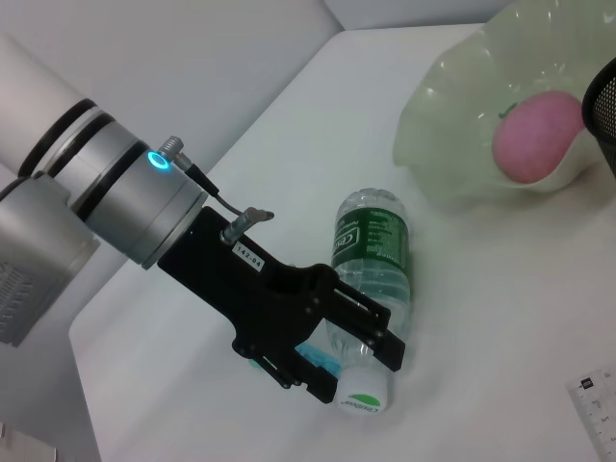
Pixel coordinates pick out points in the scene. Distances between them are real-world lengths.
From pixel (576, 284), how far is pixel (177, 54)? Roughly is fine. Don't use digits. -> Twenty-five inches.
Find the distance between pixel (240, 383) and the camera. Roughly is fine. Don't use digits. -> Twenty inches.
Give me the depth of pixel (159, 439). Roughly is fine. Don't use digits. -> Twenty-one inches.
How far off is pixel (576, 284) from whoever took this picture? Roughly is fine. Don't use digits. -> Fourteen inches.
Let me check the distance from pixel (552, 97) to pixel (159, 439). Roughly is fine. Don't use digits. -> Seventeen inches.
